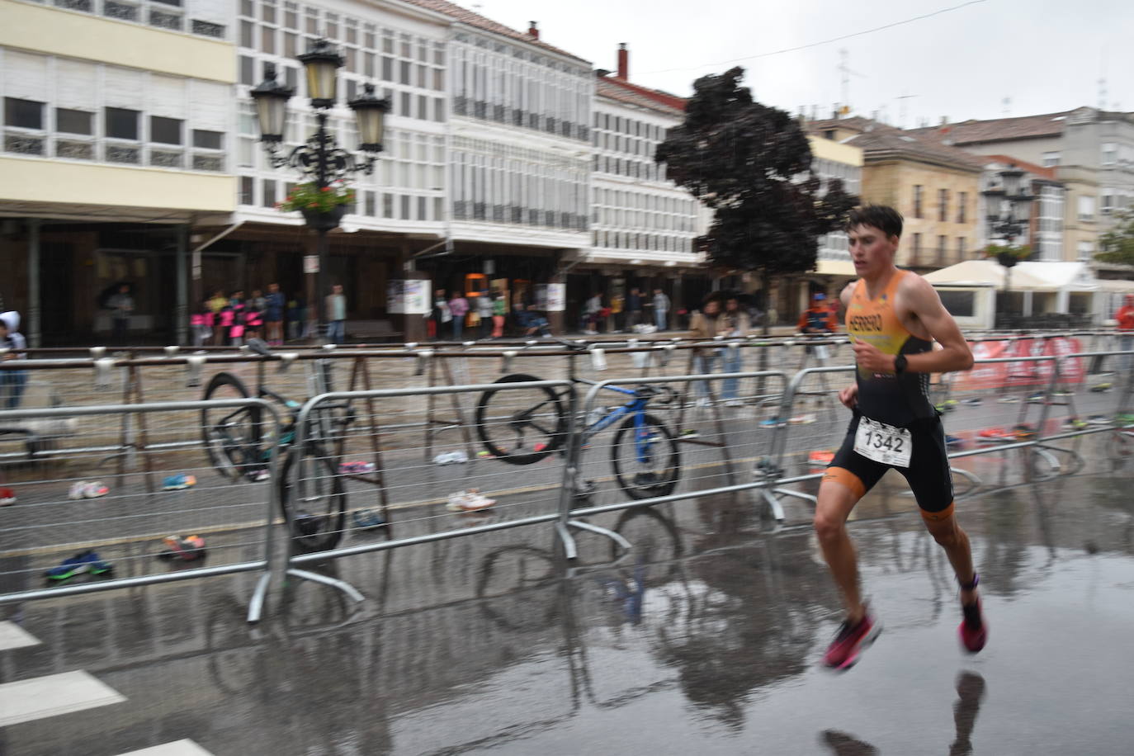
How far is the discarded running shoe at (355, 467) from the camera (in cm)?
618.8
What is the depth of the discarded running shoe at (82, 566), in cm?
587.9
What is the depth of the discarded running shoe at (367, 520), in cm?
642.6
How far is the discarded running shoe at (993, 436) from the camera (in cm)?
1039.8
